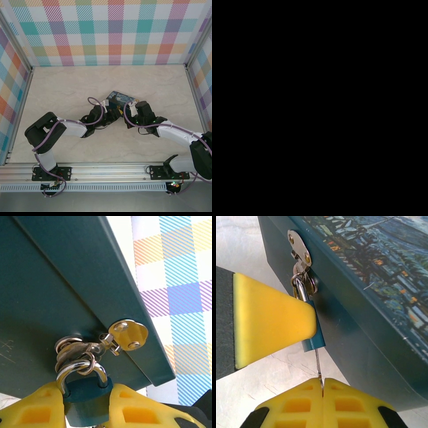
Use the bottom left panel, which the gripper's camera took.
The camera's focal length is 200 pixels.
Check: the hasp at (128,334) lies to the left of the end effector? No.
